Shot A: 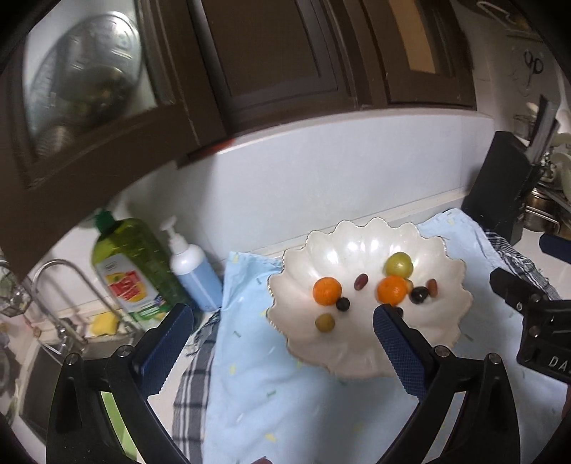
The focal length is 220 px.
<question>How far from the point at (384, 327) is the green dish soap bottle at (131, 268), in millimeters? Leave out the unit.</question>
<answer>300</answer>
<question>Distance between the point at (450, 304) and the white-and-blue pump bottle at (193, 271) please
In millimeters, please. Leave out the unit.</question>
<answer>371</answer>
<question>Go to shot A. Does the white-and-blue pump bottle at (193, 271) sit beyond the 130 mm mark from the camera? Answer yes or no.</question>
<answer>Yes</answer>
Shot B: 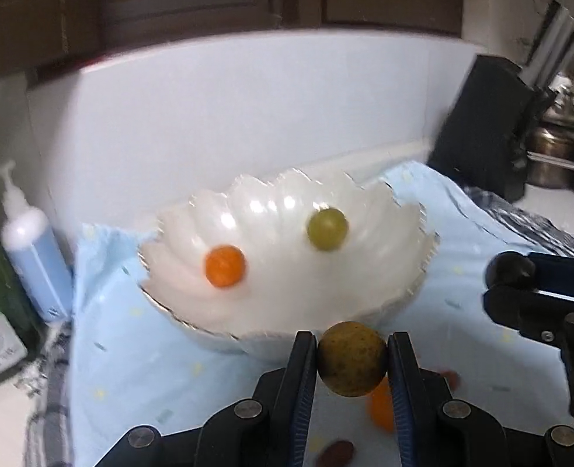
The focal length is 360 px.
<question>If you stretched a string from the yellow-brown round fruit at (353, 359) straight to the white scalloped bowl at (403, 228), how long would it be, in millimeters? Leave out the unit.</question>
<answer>274</answer>
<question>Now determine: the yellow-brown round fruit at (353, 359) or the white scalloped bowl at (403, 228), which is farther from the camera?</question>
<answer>white scalloped bowl</answer>
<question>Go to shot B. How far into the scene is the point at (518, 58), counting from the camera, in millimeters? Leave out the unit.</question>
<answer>568</answer>
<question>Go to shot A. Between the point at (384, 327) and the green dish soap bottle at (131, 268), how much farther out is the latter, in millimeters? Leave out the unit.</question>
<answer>154</answer>
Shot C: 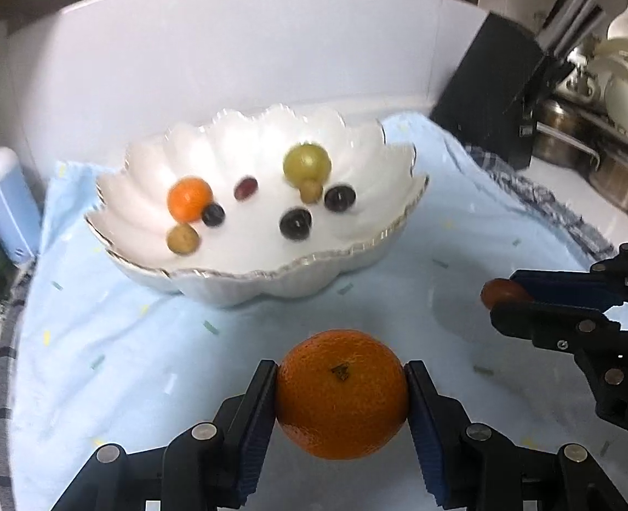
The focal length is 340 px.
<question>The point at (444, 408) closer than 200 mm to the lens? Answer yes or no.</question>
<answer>Yes</answer>
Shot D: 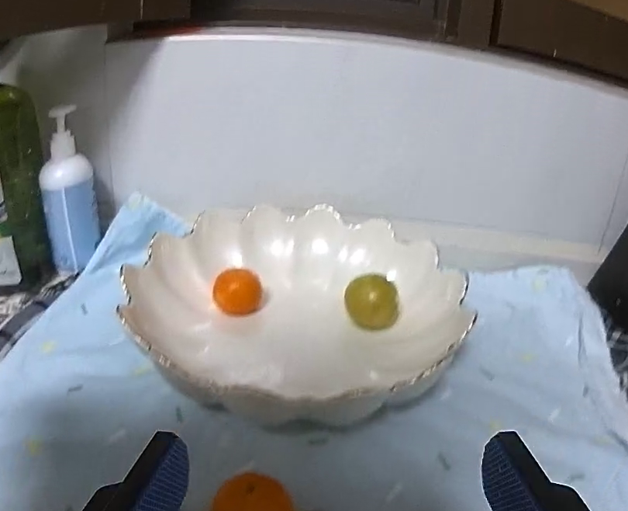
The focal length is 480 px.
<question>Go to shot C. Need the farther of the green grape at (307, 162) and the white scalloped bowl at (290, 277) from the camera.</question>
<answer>green grape</answer>
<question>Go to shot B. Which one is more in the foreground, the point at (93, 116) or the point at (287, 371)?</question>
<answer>point at (287, 371)</answer>
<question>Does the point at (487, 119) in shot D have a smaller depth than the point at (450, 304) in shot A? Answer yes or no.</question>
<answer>No</answer>
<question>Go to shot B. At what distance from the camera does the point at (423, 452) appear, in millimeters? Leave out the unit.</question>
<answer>63</answer>
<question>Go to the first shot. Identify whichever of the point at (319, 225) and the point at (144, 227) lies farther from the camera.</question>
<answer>point at (319, 225)</answer>
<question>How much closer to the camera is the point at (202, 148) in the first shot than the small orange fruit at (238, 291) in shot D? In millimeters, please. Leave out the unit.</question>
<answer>100</answer>
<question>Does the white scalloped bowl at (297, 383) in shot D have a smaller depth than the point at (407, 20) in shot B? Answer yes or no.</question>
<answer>Yes</answer>
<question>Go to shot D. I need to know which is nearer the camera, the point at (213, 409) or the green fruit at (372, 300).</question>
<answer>point at (213, 409)</answer>
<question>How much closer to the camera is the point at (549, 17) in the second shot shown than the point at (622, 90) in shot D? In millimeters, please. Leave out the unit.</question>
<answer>163</answer>
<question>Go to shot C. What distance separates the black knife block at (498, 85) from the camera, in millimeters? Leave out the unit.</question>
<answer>372</answer>
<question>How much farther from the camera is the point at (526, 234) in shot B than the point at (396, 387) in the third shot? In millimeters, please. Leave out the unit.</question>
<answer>318</answer>
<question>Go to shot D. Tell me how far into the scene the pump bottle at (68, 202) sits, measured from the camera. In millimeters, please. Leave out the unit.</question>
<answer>439</answer>
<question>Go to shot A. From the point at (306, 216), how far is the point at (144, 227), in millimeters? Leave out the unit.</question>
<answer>269</answer>
